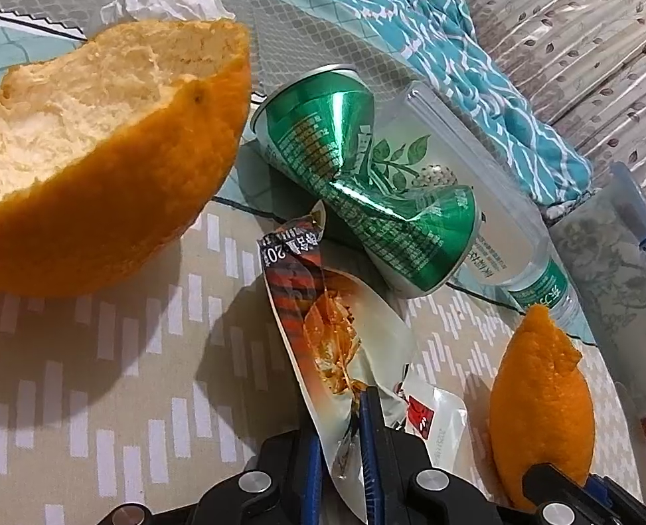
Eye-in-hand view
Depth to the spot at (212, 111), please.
about 3.0 inches
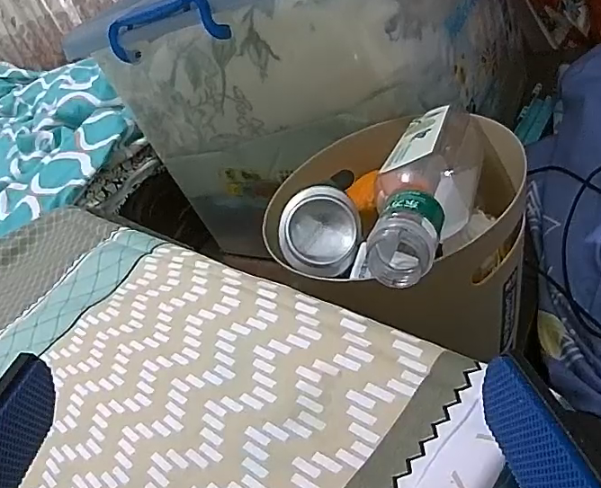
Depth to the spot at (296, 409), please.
about 10.5 inches
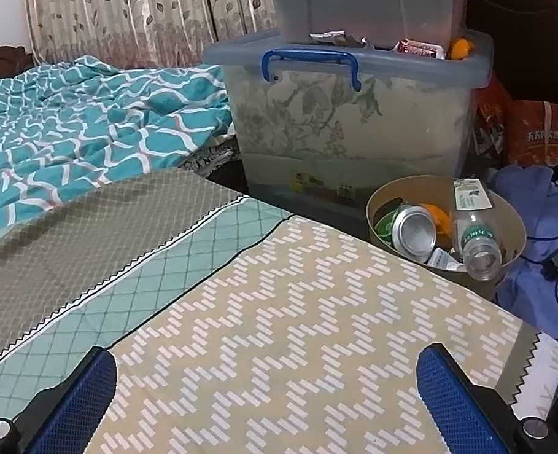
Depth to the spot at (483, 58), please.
about 18.3 inches
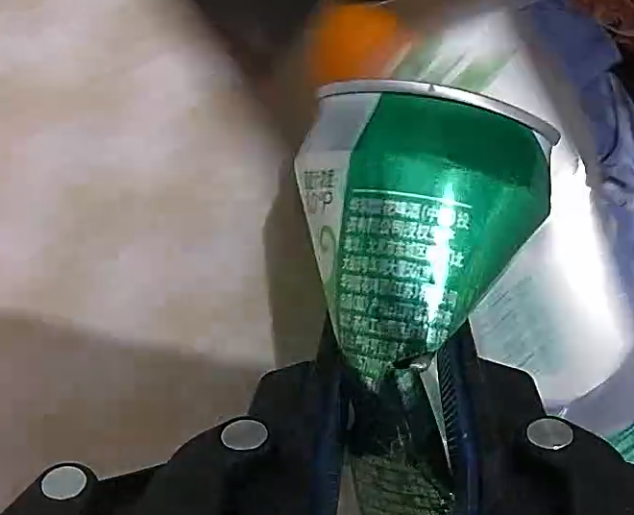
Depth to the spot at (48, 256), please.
about 4.9 inches
